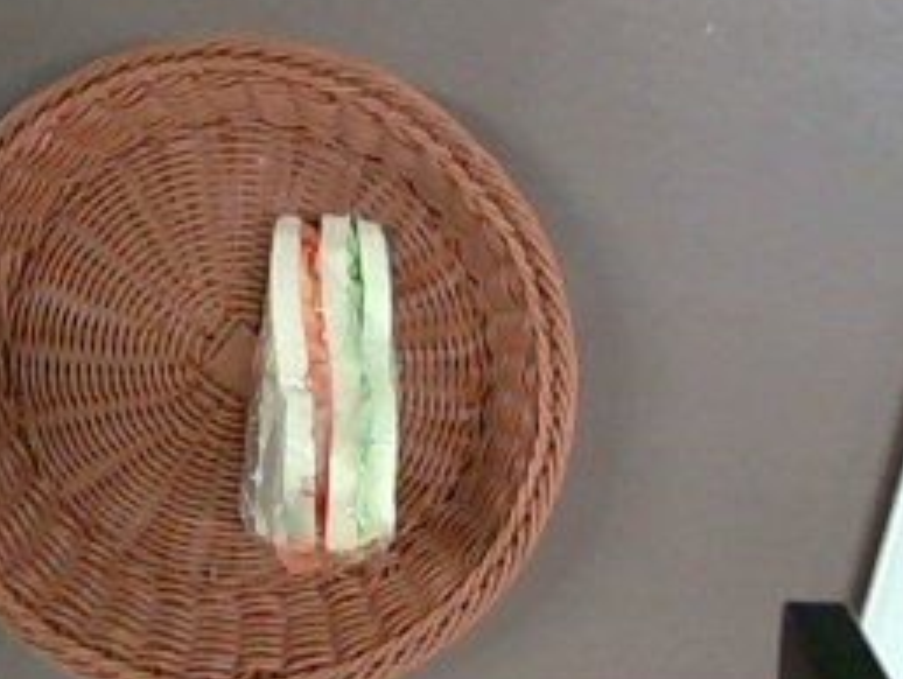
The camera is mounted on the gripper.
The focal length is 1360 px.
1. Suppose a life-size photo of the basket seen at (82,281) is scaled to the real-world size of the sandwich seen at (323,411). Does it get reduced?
Yes
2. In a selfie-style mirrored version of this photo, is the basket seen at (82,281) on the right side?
Yes
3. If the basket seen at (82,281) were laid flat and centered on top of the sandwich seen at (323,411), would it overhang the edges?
Yes
